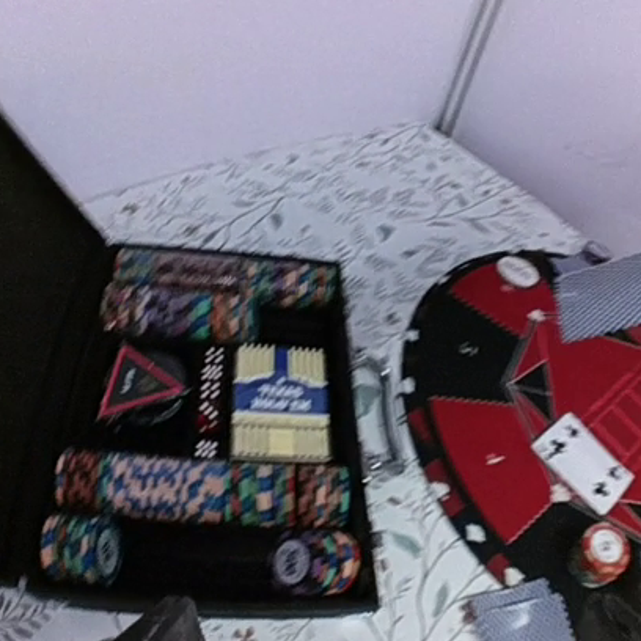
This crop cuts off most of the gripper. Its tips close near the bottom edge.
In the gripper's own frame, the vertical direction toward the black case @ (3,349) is down.
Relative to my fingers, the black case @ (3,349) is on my left.
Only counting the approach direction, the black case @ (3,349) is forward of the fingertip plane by 19 cm.
